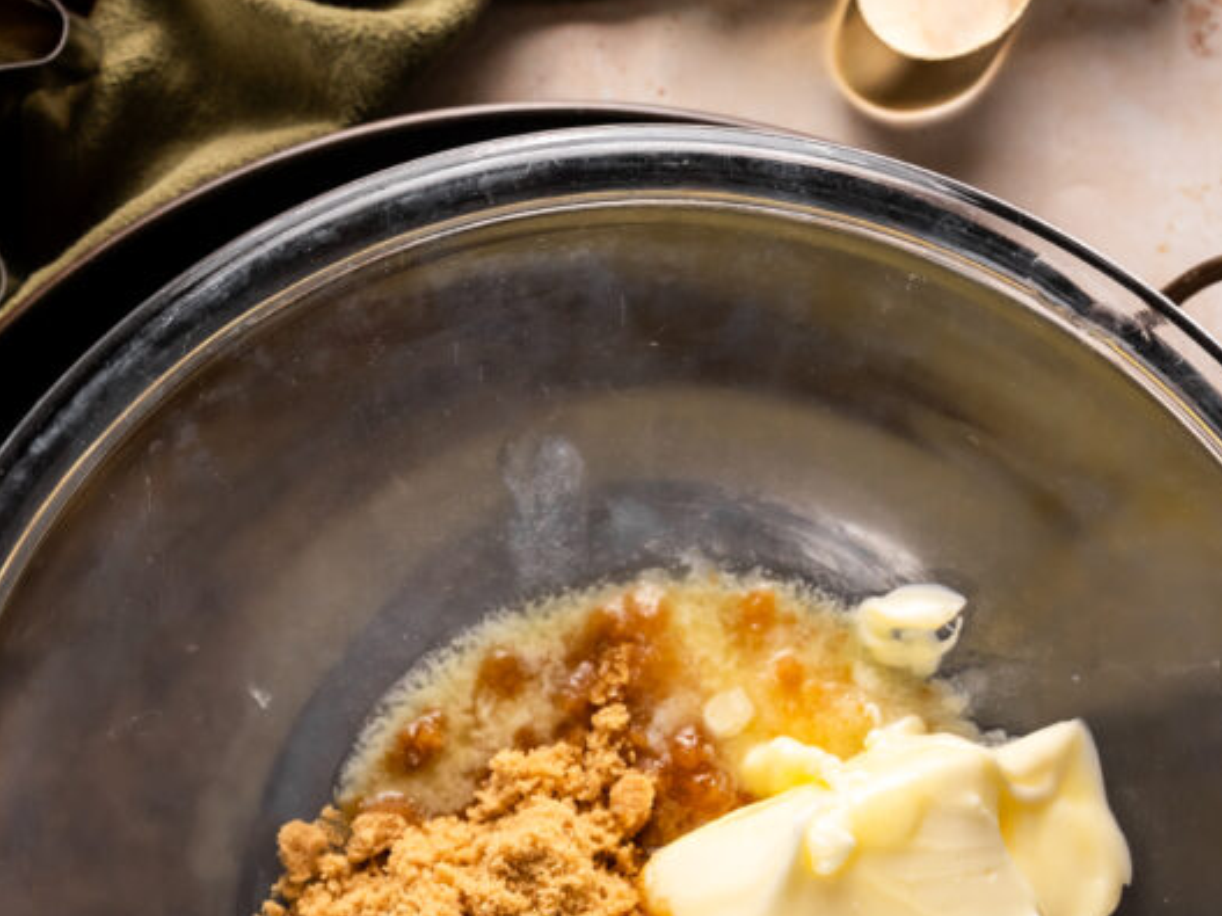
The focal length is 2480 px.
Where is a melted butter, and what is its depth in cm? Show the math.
Pixel: (671, 685)
Edge pixels: (367, 724), (937, 685)
Span in pixels = sqrt((937 - 367)^2 + (724 - 685)^2) = 571 px
True span: about 8.6 cm
Depth = focal length * true span / span in pixels = 2480 * 8.6 / 571 = 37.4 cm
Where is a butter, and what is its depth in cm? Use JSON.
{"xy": [884, 884], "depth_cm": 34.7}
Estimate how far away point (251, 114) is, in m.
0.398
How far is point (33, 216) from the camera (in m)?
0.396
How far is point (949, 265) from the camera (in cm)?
36.8
